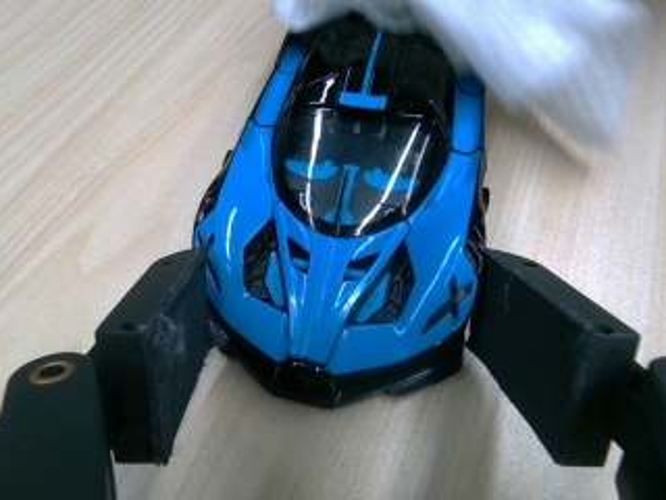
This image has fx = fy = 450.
Between the surface at x=625, y=298 and the blue toy car seen at x=350, y=209, which is nearer the lens?
Answer: the blue toy car seen at x=350, y=209
What's the distance from my viewpoint to the surface at x=562, y=123?
Answer: 13.0 centimetres
I'm wondering how far the surface at x=440, y=448 is from the blue toy car seen at x=350, y=209.
Answer: 5.7 centimetres
Estimate the camera's range to the surface at x=475, y=92.
Answer: 10.4 centimetres
Compare the depth of the surface at x=290, y=55 and the surface at x=400, y=276. Which is farther?
Answer: the surface at x=290, y=55
How far back from the lens is the surface at x=440, y=448?
Answer: 10.1 centimetres
How far from the camera would you say the surface at x=338, y=203 is?
Answer: 9.3 centimetres
